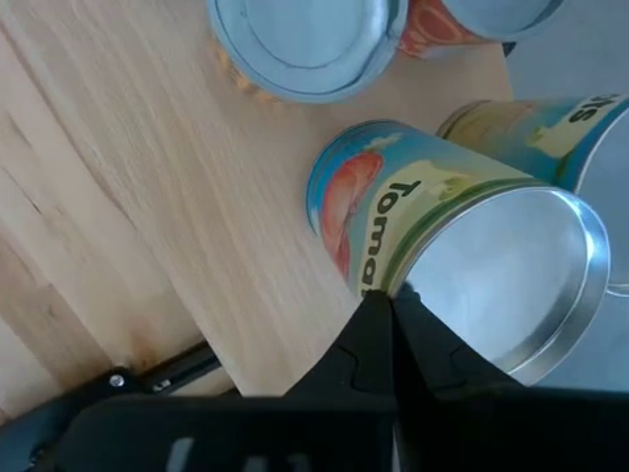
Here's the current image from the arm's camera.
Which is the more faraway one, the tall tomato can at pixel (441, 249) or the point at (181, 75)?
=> point at (181, 75)
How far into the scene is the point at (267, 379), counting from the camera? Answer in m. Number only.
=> 0.231
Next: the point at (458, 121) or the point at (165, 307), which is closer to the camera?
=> point at (458, 121)
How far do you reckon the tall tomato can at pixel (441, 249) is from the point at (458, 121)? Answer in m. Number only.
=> 0.115
